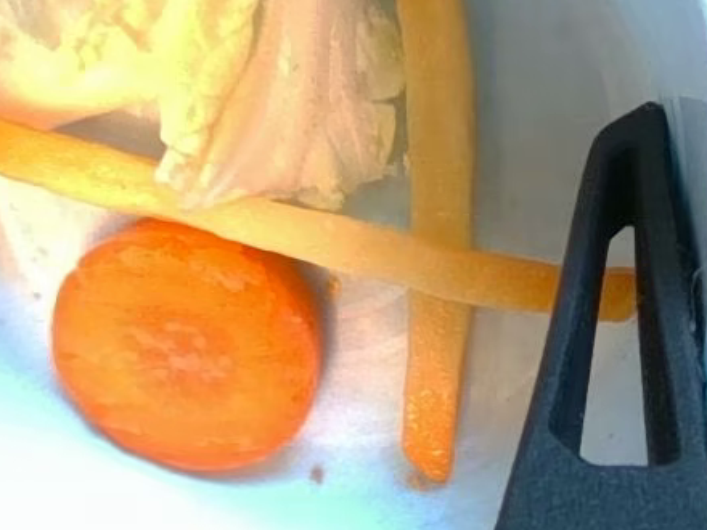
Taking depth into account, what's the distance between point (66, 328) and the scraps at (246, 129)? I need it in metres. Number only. 0.042
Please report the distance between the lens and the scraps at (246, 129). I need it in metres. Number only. 0.159
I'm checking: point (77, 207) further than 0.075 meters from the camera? yes
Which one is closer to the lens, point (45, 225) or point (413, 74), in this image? point (413, 74)
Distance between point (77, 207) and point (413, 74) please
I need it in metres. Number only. 0.059
